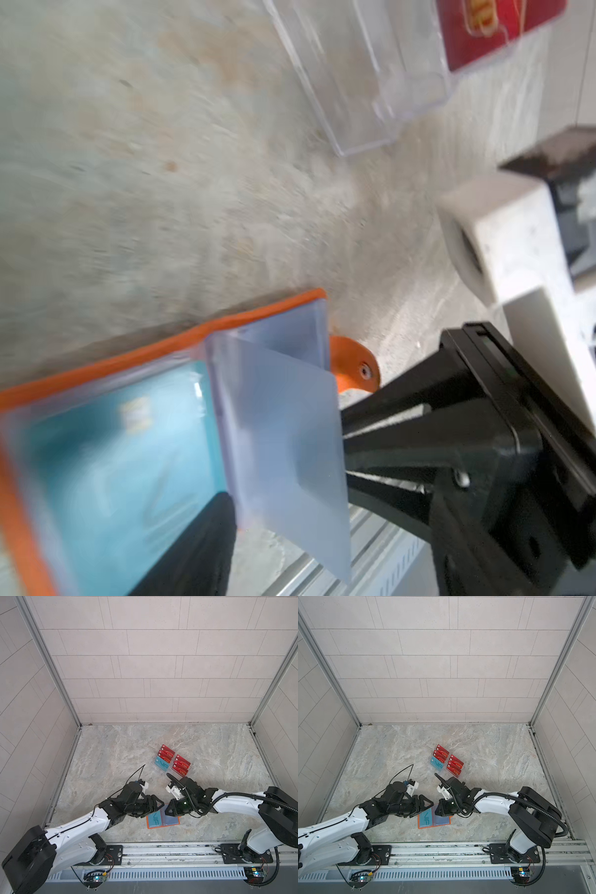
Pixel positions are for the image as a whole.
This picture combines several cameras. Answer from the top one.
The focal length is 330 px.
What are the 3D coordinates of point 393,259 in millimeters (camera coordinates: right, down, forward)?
(73, -27, 250)

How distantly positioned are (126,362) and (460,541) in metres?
0.12

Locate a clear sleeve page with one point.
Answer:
[285, 438]

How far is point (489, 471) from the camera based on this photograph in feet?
0.34

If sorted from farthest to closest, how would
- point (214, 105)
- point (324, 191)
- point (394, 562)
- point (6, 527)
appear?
1. point (394, 562)
2. point (324, 191)
3. point (214, 105)
4. point (6, 527)

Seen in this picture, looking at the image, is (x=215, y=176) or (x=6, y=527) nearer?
(x=6, y=527)

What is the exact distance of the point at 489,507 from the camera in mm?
113

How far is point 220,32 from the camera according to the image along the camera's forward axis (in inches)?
5.42

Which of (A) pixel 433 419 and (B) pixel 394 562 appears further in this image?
(B) pixel 394 562

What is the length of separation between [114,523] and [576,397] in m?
0.16

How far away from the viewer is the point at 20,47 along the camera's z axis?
101 mm

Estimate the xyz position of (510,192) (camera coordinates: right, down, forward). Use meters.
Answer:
(0.055, -0.025, 0.082)

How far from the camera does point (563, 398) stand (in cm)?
11.0

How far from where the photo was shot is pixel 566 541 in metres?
0.09

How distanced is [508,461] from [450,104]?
11.32 inches

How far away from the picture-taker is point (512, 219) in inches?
3.14

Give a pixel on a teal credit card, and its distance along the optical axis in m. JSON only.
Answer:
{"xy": [115, 464], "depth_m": 0.118}

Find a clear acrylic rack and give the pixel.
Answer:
(367,78)

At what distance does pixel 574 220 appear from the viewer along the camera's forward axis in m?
0.08

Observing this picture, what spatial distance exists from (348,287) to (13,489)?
17.0 centimetres
